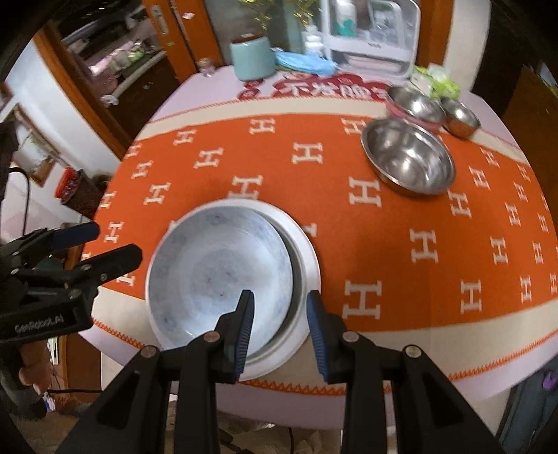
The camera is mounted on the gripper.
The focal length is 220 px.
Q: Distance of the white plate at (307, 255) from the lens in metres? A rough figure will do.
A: 0.23
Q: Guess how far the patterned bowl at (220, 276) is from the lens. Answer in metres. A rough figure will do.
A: 0.24
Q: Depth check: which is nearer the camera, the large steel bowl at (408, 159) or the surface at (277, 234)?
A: surface at (277, 234)
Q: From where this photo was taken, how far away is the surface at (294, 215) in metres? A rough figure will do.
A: 0.28
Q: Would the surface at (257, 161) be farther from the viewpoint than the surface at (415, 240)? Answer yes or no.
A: yes
